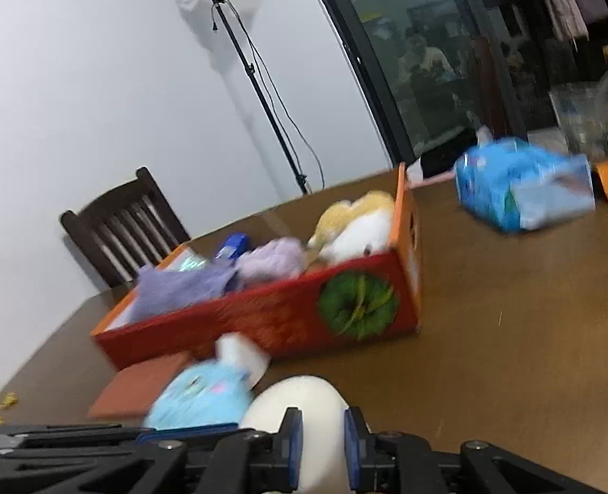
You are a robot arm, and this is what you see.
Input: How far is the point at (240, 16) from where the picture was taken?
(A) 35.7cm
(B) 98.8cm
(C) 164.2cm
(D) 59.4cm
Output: C
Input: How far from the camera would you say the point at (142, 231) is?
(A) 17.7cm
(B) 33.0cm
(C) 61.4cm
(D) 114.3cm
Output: D
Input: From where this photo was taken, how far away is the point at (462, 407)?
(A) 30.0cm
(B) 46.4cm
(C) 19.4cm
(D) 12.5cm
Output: C
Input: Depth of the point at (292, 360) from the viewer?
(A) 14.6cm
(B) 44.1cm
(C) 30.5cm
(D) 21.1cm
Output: C
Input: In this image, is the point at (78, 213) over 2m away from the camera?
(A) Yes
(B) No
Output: B
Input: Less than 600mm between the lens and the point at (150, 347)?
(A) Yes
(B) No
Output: A
